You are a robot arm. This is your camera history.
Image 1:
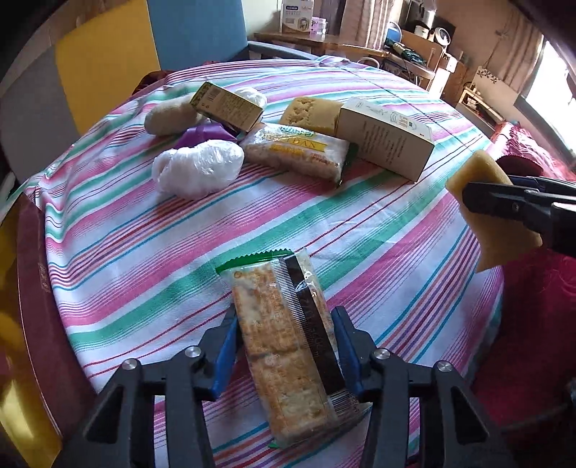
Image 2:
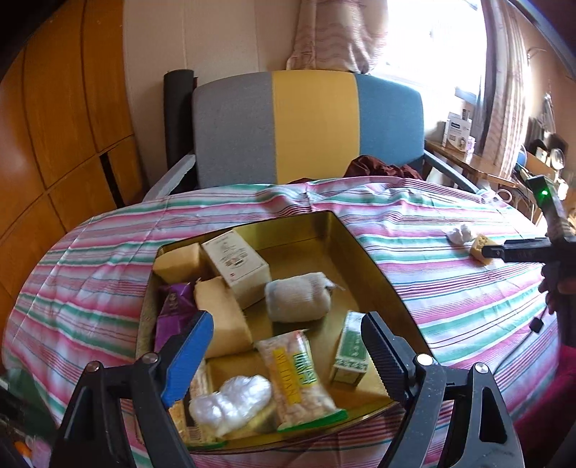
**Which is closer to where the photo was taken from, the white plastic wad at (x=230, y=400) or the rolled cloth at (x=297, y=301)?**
The white plastic wad

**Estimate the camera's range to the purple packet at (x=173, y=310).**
Around 23.3cm

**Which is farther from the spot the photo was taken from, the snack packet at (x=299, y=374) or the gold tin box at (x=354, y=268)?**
The gold tin box

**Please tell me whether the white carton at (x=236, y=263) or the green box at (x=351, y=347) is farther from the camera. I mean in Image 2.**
The white carton

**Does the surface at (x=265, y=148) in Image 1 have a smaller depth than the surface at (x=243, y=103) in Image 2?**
Yes

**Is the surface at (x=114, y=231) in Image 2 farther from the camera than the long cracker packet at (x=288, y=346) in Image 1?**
Yes

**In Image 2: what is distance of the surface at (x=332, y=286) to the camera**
Around 24.7cm

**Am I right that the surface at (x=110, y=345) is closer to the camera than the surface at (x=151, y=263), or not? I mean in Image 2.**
Yes

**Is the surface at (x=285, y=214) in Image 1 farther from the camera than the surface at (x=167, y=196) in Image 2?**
No

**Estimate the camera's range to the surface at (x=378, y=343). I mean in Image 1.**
Around 11.6cm

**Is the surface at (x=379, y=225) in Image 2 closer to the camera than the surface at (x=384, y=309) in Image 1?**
No

